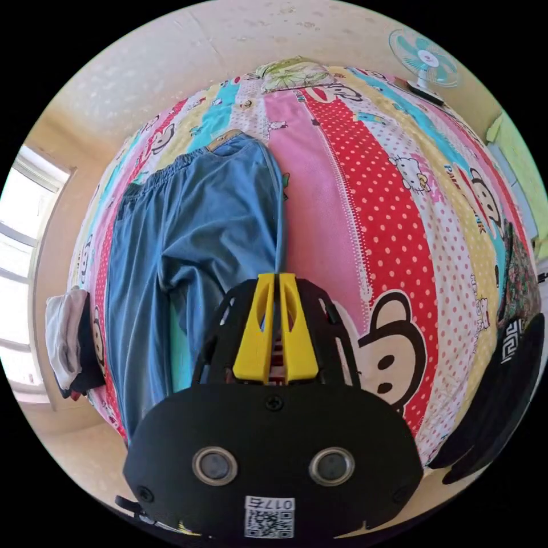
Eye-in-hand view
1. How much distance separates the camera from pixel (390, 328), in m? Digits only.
0.148
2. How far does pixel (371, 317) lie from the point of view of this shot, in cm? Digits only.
15.6
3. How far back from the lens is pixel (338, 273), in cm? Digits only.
17.2
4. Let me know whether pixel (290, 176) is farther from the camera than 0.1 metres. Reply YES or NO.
YES
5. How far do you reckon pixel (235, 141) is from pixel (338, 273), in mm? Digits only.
317
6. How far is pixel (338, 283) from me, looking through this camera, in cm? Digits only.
17.0
